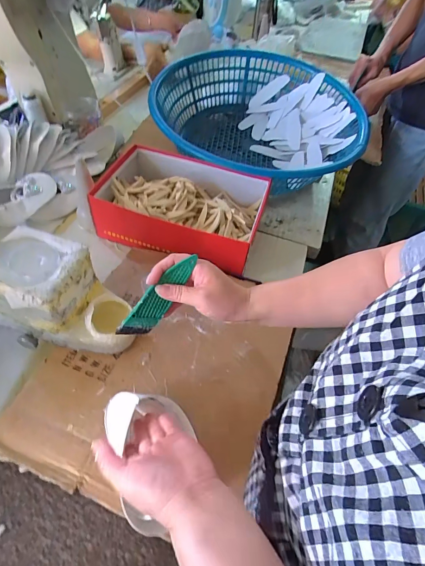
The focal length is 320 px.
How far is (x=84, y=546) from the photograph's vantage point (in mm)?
377

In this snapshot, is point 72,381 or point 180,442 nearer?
point 180,442

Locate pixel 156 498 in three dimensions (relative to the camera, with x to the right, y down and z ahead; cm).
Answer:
(-4.7, 18.0, 27.4)

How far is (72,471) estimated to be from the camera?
0.408m

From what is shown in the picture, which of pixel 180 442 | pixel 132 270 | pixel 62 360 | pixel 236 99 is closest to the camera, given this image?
pixel 180 442

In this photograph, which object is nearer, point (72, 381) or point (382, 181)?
point (72, 381)

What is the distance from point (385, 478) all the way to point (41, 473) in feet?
1.301

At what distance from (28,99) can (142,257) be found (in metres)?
0.640

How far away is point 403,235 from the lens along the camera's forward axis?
4.784 ft

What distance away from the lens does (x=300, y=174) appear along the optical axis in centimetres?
67.4

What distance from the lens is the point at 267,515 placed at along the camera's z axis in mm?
318

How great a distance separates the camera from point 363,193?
4.042ft

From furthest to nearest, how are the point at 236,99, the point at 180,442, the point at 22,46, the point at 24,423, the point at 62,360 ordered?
1. the point at 236,99
2. the point at 22,46
3. the point at 62,360
4. the point at 24,423
5. the point at 180,442

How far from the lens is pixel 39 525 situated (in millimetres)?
384

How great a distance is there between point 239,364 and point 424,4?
1409 millimetres

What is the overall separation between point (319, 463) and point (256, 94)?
1.046 m

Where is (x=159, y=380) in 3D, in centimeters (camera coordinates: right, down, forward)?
(-7.9, 14.4, 48.2)

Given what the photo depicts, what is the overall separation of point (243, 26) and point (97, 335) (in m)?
1.875

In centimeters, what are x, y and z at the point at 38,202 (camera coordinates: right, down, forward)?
(-36.8, -17.3, 66.9)

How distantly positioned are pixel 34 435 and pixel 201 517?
0.281 m

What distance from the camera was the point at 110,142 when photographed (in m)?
0.893

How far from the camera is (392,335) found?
240 millimetres
